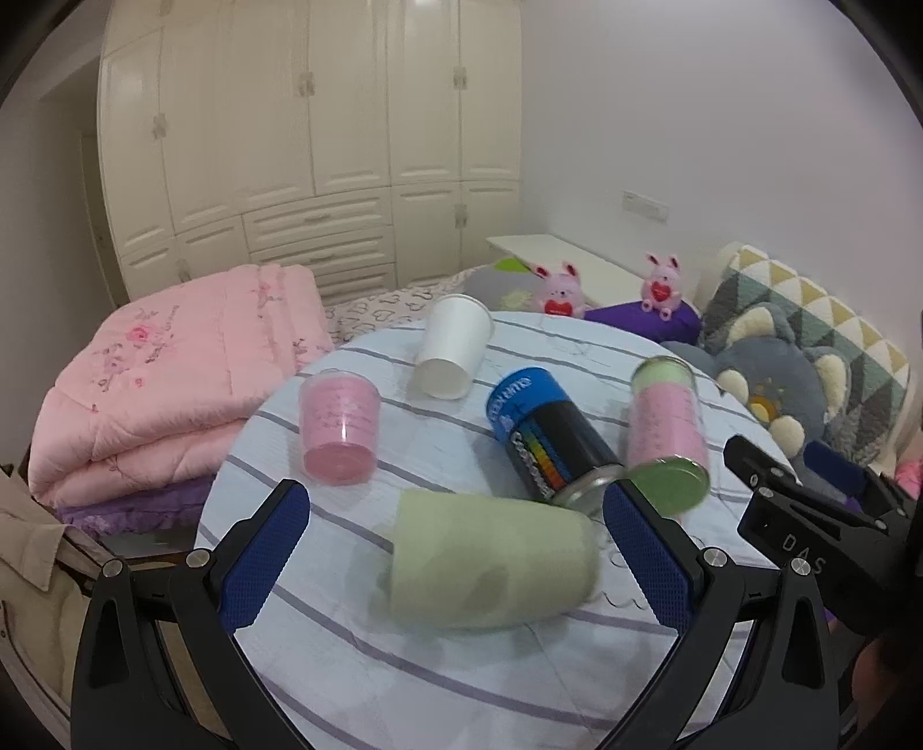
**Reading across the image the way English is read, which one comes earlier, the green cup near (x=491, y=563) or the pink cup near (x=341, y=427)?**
the pink cup

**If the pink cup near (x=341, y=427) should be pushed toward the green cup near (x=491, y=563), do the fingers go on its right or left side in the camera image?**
left

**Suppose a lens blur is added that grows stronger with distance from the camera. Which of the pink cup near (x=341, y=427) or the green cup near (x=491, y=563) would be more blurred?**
the pink cup

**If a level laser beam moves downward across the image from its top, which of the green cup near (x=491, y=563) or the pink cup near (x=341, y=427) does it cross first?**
the pink cup

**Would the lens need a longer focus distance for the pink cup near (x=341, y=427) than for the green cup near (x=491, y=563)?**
yes

